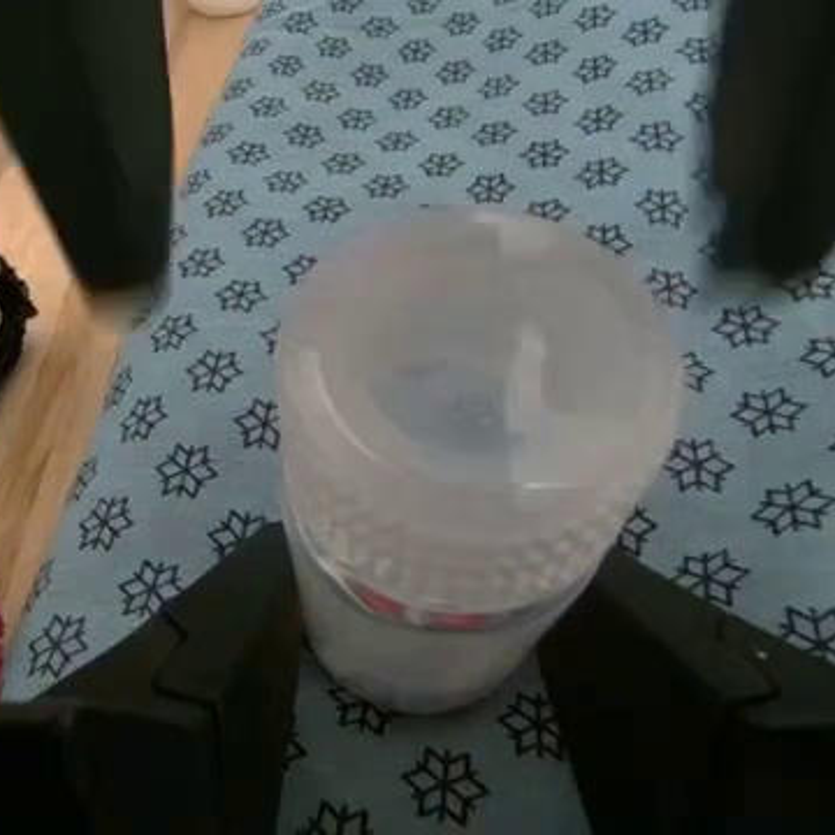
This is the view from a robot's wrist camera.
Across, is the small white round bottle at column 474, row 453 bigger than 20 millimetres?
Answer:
yes
